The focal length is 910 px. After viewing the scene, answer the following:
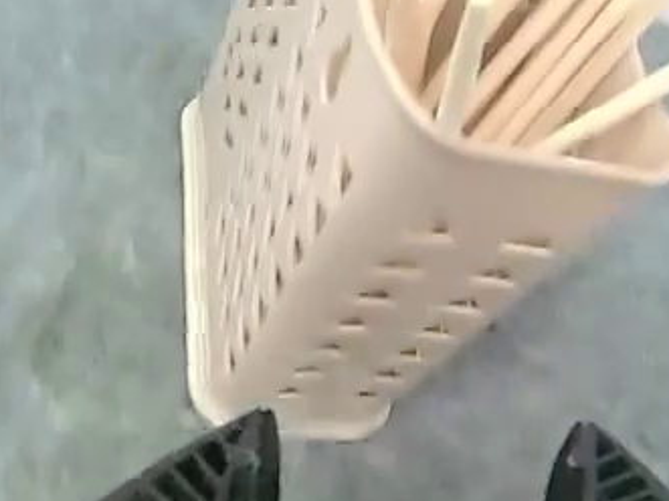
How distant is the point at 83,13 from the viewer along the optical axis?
35.5cm

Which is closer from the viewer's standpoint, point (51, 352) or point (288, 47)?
point (288, 47)

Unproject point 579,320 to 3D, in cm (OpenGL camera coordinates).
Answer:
(9.9, -2.8, -36.7)

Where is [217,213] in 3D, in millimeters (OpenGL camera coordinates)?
(-39, 12, -304)

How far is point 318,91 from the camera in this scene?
220 mm

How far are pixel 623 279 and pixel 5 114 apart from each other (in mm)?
254

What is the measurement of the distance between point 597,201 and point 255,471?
11.3 cm

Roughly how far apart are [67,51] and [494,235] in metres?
0.205

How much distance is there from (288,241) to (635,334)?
0.201 m

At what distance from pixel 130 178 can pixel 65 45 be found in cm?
6.1

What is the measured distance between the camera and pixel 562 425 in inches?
13.30

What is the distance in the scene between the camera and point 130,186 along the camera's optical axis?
32.3 centimetres

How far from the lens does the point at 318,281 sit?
0.228m

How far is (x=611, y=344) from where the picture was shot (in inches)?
14.45

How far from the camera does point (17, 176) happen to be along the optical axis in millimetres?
308

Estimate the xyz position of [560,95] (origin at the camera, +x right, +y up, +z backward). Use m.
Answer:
(0.055, 0.038, -0.223)

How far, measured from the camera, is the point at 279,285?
0.238m

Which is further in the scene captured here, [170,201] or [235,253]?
[170,201]

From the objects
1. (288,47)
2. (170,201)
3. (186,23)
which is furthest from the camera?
(186,23)

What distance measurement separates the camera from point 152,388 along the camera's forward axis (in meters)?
0.288

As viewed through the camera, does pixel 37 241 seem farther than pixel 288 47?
Yes

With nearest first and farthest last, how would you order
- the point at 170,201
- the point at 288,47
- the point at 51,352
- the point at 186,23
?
1. the point at 288,47
2. the point at 51,352
3. the point at 170,201
4. the point at 186,23

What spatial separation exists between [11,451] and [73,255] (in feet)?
0.223
